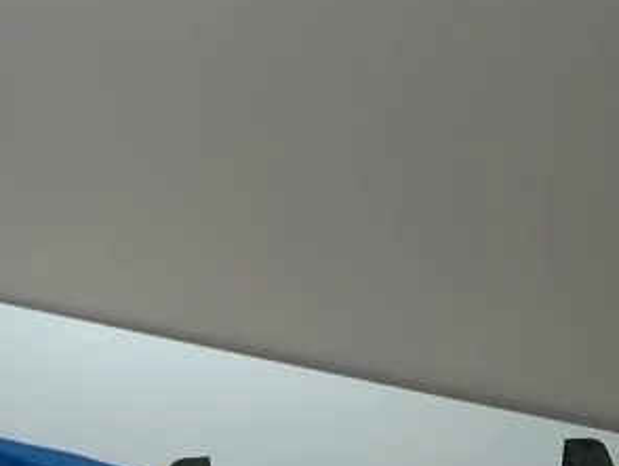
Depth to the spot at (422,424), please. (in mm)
573 millimetres

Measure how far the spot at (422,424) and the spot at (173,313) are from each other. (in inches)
9.2 inches

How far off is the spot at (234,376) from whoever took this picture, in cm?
63.8 centimetres

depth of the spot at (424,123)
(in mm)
544 millimetres

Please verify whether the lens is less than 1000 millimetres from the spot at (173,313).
Yep

